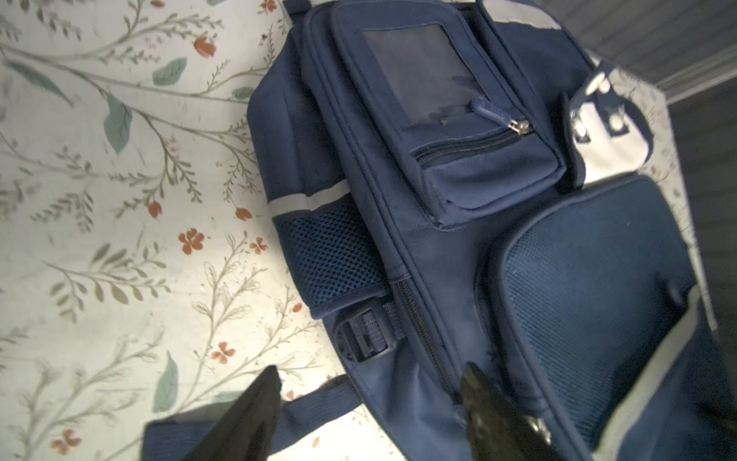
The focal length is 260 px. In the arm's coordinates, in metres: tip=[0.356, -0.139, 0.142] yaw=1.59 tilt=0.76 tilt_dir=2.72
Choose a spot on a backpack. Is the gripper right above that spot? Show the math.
Backpack: pixel (480, 239)
Spot straight below the gripper: (307, 330)
Error right in the image ≈ 0.076 m
Error up in the image ≈ 0.056 m
Image right, in the arm's axes = (cos(yaw), sin(yaw)) = (cos(1.59), sin(1.59)) = (-0.019, 1.000)
Image up, in the arm's axes = (-sin(yaw), cos(yaw)) = (-1.000, -0.019)
Move = error right · image right + error up · image up = 0.076 · (-0.019, 1.000) + 0.056 · (-1.000, -0.019) = (-0.057, 0.075) m
Goal = tip + move = (0.356, -0.139) + (-0.057, 0.075) = (0.299, -0.064) m
Length of the move = √((-0.057)² + 0.075²) = 0.094 m
Lined up (within 0.02 m)? 0.094 ≥ 0.02, so no
